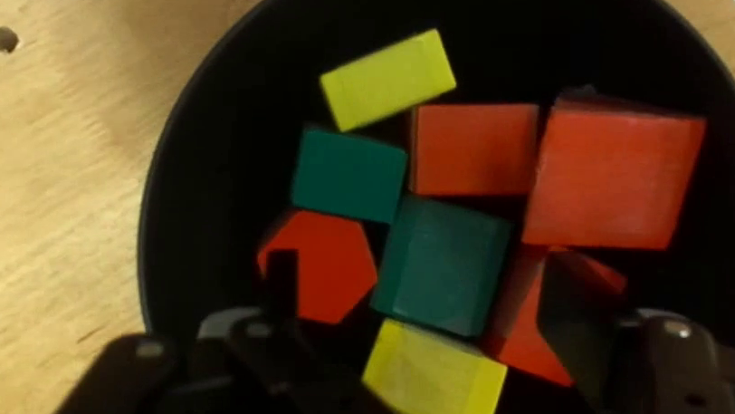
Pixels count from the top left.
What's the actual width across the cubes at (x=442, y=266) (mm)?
approx. 37 millimetres
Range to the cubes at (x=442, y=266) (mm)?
approx. 211 millimetres
